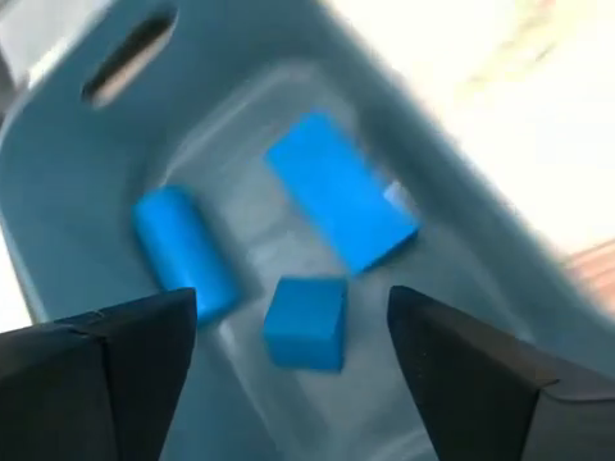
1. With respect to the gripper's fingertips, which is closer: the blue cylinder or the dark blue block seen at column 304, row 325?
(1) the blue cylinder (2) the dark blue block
2
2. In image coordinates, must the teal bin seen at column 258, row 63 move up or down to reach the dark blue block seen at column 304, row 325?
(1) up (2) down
2
